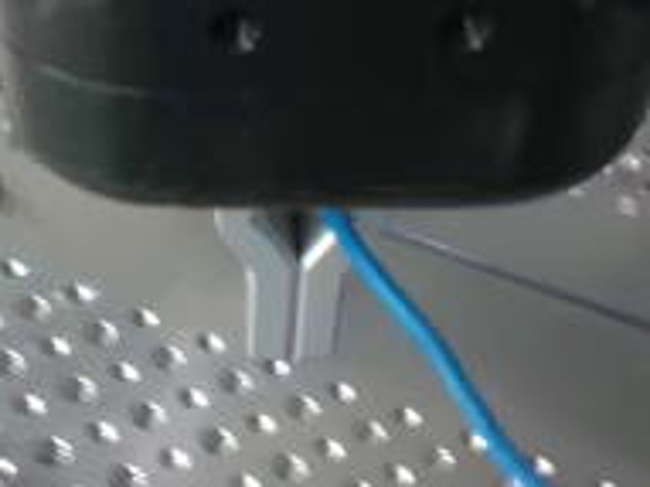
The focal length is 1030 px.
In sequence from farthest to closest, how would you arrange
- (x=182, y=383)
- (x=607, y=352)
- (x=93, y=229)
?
(x=607, y=352) > (x=93, y=229) > (x=182, y=383)

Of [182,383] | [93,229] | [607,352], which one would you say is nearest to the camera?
[182,383]

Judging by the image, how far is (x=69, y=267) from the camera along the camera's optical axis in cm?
29.5

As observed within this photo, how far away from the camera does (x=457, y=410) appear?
0.308 meters

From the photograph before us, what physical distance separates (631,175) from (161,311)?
0.202m

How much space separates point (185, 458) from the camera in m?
0.268

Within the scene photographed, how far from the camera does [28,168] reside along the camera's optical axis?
12.33 inches

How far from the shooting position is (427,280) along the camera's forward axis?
0.338 metres

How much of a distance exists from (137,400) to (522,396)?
0.119 metres

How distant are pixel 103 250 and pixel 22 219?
0.026 meters

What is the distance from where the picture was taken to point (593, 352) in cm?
34.1

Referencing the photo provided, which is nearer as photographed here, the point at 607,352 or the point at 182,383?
the point at 182,383

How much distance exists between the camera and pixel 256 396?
0.944ft

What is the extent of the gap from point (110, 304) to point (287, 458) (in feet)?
0.218

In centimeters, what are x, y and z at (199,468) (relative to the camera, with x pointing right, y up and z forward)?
(-3.3, -5.9, 26.7)

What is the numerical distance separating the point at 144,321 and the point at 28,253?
0.039 m

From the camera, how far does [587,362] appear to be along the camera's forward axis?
0.338 meters

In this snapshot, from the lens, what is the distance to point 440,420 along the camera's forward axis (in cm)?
30.4

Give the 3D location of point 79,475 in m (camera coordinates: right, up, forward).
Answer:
(-0.062, -0.059, 0.255)

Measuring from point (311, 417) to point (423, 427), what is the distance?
3.3cm

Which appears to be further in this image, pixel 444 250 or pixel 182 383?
pixel 444 250

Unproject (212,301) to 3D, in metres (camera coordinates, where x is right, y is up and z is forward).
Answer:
(-0.033, -0.017, 0.304)
